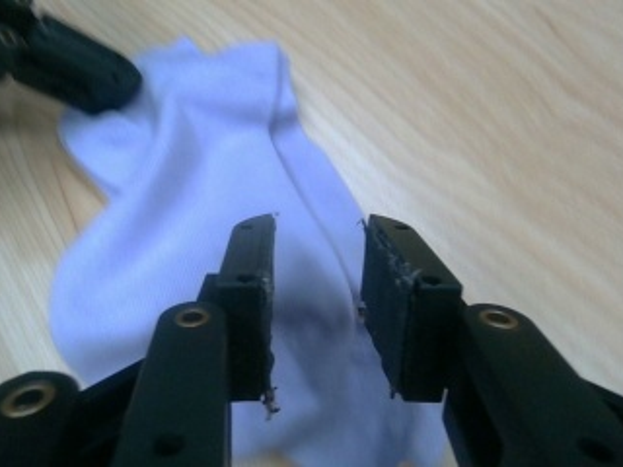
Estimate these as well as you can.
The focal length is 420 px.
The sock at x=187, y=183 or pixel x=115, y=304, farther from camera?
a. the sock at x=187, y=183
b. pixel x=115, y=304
a.
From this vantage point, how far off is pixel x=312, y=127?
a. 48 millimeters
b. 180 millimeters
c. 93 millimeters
b.
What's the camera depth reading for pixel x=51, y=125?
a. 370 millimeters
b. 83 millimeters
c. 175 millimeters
c.
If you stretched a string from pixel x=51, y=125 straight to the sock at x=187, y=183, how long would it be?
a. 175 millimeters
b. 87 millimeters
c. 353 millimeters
b.
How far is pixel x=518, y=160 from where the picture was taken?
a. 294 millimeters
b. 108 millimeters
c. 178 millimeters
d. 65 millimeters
c.
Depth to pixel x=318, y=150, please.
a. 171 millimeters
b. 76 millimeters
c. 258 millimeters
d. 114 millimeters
a.
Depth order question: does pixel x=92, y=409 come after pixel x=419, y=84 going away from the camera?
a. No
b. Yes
a.
